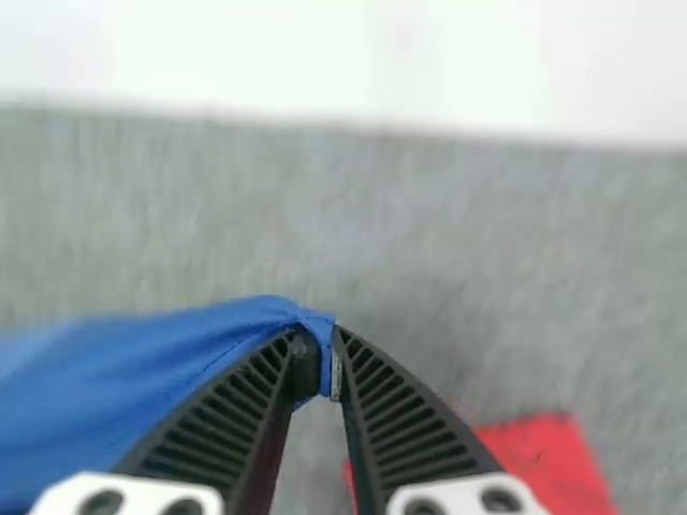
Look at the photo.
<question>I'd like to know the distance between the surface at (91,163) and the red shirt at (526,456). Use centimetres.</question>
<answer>About 34.0 centimetres</answer>
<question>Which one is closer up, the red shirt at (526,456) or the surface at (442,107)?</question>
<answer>The red shirt at (526,456)</answer>
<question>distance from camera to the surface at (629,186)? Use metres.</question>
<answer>About 0.426 metres</answer>
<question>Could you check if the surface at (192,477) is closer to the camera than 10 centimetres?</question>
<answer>Yep</answer>
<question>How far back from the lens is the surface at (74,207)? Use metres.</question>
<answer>About 0.324 metres</answer>
